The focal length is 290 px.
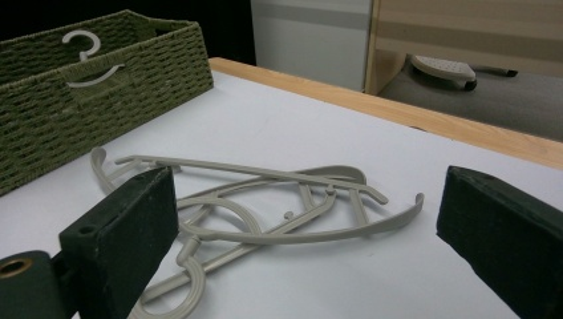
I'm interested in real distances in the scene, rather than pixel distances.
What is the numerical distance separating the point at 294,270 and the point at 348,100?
35.3 cm

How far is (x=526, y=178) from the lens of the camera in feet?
1.066

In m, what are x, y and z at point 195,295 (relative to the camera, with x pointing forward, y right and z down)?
(0.239, -0.071, 0.114)

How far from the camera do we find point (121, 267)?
63mm

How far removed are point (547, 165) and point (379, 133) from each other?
205 millimetres

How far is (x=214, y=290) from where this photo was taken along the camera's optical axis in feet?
0.824

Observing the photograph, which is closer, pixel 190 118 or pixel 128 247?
pixel 128 247

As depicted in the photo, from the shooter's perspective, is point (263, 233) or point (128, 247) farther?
point (263, 233)

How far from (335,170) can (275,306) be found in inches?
6.32

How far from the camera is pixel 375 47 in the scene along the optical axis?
1.429 metres

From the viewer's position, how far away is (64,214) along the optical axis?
335mm

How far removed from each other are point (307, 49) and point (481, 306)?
5.099 ft

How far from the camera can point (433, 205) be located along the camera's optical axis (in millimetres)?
306

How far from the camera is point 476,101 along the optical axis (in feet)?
5.089

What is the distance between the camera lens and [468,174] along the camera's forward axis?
8.1cm

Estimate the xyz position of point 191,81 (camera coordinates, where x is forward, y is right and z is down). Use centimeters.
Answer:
(52.3, -16.2, -14.0)

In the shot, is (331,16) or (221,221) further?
(331,16)
